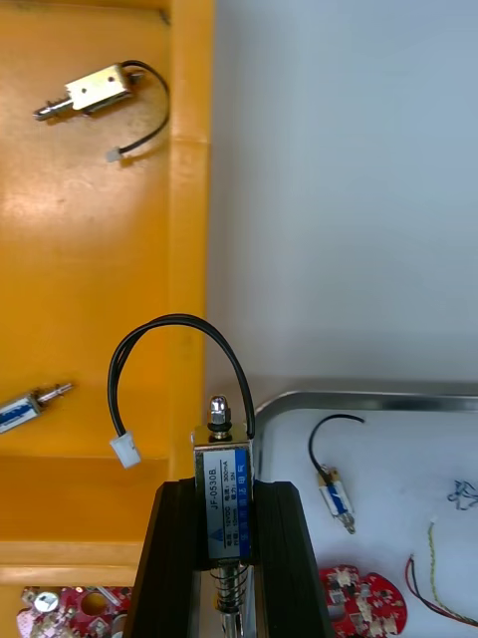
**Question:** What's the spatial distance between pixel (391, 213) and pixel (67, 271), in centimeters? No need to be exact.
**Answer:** 20

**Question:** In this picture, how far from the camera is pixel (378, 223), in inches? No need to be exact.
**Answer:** 9

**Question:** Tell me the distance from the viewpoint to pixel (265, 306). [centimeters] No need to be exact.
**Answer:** 25

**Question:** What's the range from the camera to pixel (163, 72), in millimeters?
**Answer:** 211

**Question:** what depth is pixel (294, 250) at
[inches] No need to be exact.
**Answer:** 9

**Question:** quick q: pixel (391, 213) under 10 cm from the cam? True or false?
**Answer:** false

